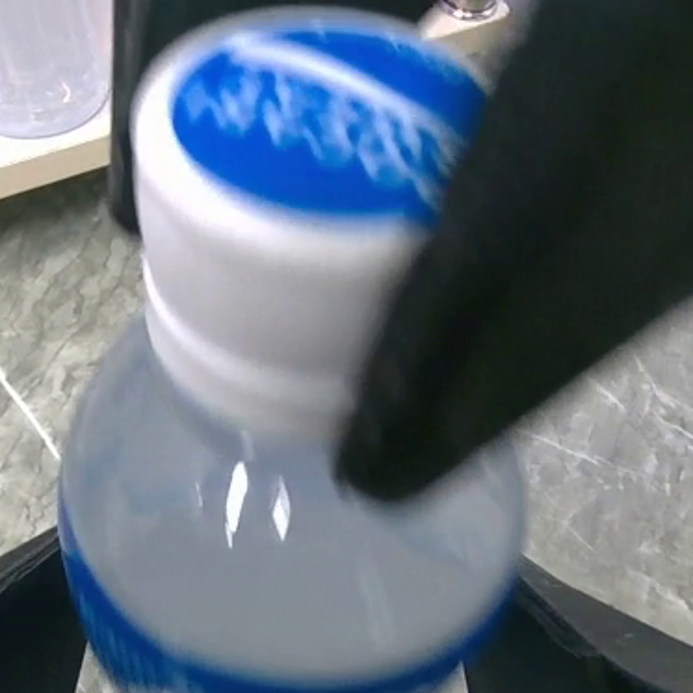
Given the fingertips' 20 centimeters straight-line range, does the white cap at x=300, y=134 lie out of range?
no

To reach where the white cap at x=300, y=134 sits, must the bottle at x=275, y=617 move closer to the camera or farther from the camera?
closer

quick one: in the image, would the white cap at x=300, y=134 go down or up to get to the bottle?
down

